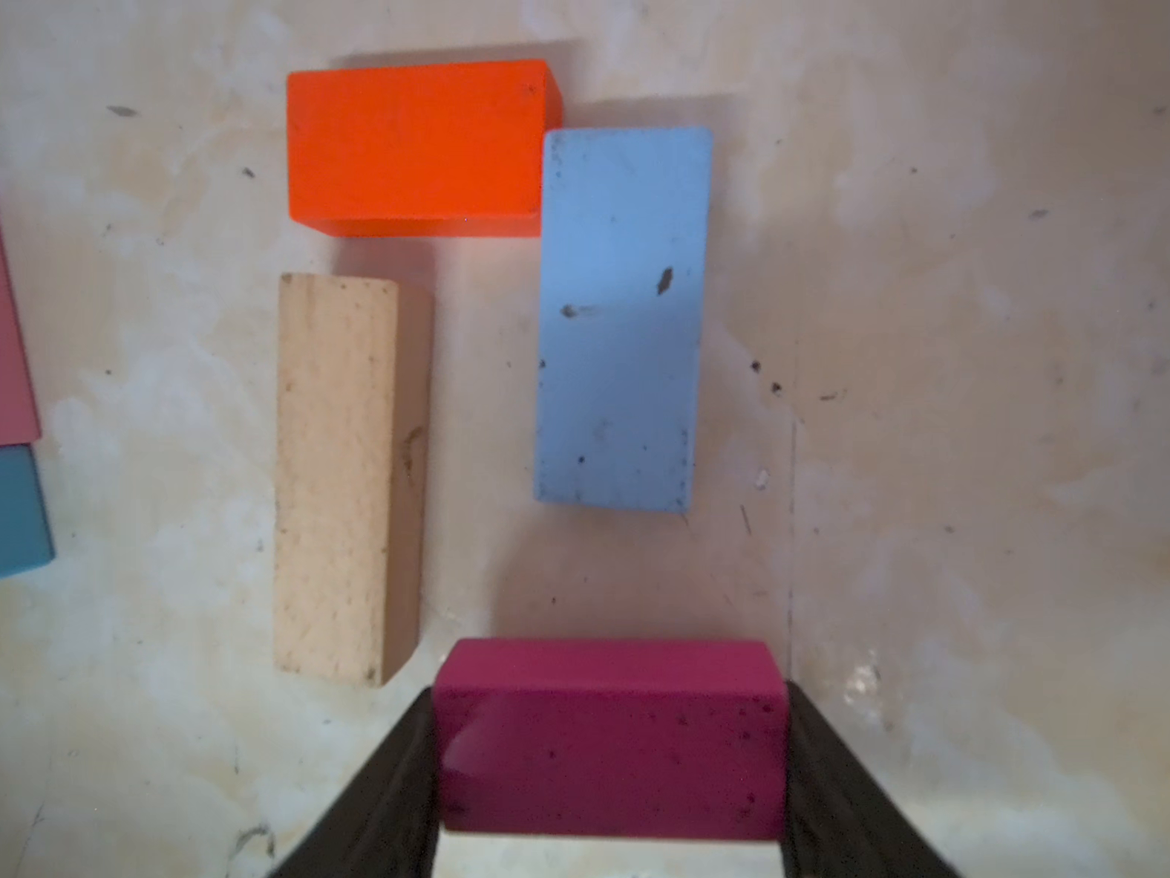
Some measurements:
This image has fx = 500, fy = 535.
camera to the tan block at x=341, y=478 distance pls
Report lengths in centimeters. It's 9.8cm away.
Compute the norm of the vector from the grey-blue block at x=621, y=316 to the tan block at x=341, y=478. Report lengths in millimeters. I get 62mm.
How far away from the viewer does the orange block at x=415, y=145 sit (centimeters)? Roughly 9.2cm from the viewpoint.
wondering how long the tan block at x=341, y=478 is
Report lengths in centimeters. Around 7.5cm, longest side.
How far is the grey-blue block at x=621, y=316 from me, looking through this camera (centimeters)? 8.7cm, roughly.
